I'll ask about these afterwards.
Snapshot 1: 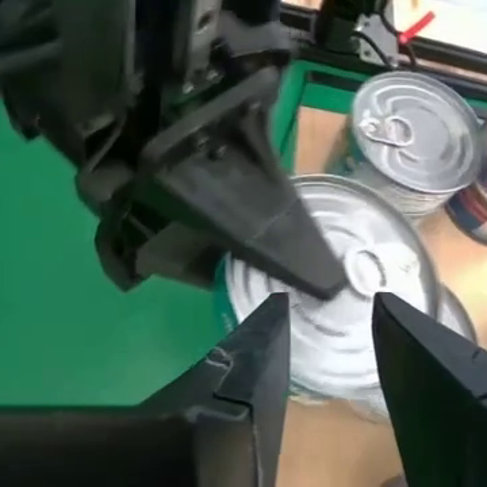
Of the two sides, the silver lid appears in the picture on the right.
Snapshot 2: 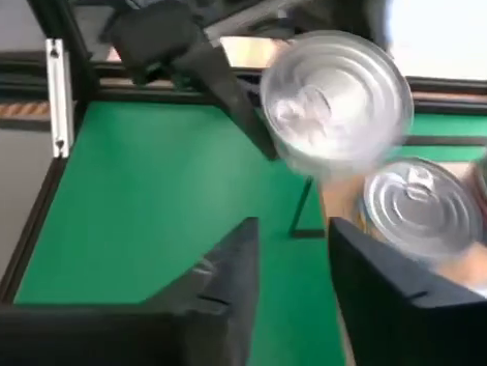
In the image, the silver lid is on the right.
